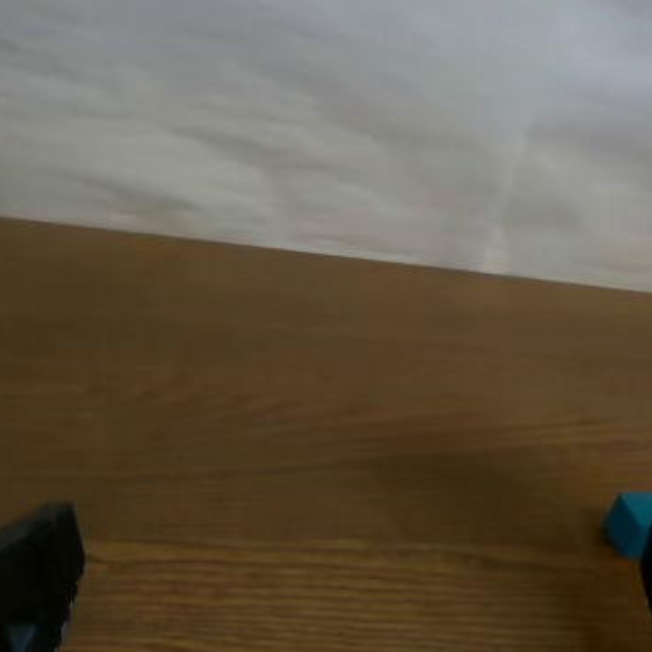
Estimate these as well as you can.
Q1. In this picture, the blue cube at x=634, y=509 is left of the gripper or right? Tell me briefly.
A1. Right, as far as I can tell.

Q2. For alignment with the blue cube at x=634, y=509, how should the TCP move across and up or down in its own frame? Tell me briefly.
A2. Go 15.1 centimeters right and 17.4 centimeters down.

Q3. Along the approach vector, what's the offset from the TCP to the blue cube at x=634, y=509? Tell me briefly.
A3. About 19.8 centimeters, forward only.

